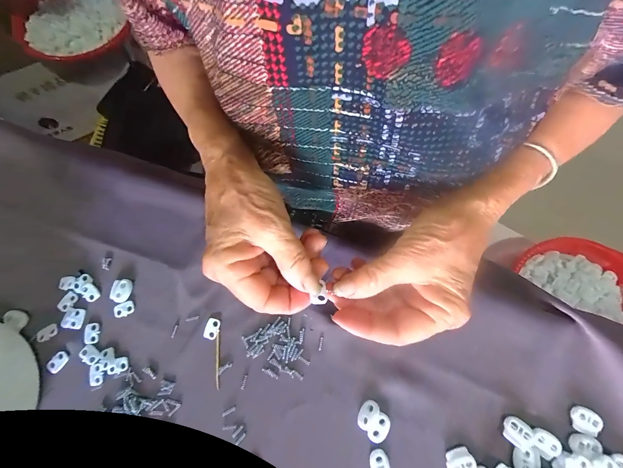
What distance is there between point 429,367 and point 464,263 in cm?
11.9

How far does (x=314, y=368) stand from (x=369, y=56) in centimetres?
24.0

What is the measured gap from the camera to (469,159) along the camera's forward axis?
196mm

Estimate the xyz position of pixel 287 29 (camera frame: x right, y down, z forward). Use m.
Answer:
(-0.013, -0.105, 0.151)

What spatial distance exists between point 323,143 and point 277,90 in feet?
0.166

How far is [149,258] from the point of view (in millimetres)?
284

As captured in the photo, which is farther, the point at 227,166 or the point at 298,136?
the point at 298,136

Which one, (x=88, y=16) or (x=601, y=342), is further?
(x=88, y=16)

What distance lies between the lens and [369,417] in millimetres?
243

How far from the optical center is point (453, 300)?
0.186m

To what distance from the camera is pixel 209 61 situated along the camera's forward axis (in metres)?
0.214

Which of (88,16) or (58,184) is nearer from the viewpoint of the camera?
(58,184)

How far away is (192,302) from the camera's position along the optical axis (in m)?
0.279

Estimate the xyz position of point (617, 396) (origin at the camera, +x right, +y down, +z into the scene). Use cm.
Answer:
(25.1, 13.4, 24.0)

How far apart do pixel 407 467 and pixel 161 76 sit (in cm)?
40.4

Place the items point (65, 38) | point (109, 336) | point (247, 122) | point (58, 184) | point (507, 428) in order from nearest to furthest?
point (247, 122)
point (507, 428)
point (109, 336)
point (58, 184)
point (65, 38)

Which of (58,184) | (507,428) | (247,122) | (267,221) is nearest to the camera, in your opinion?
(267,221)

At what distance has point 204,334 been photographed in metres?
0.269

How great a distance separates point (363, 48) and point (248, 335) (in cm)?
23.9

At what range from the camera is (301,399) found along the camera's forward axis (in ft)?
0.834

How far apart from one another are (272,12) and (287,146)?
9.1 centimetres

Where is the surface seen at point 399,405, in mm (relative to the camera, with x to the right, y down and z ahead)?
(75, 147, 251)

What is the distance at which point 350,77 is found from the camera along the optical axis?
0.171m
